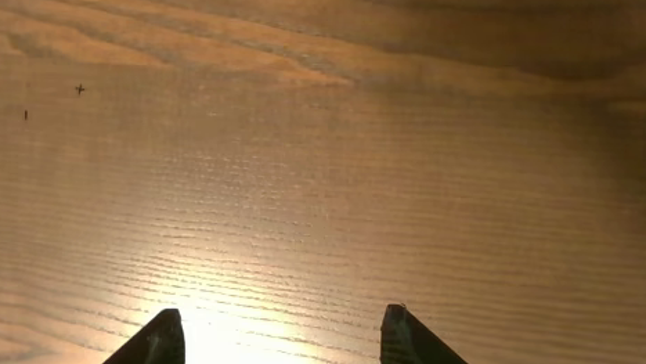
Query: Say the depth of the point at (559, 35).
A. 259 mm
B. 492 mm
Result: A
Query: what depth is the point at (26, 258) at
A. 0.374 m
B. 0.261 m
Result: B
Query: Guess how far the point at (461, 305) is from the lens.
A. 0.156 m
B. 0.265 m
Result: B
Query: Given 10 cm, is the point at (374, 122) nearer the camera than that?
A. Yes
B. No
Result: B
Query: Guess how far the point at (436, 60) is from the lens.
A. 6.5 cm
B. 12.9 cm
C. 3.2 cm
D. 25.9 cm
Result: D
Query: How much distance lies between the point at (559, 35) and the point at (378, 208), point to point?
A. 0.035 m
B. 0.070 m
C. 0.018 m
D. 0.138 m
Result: D
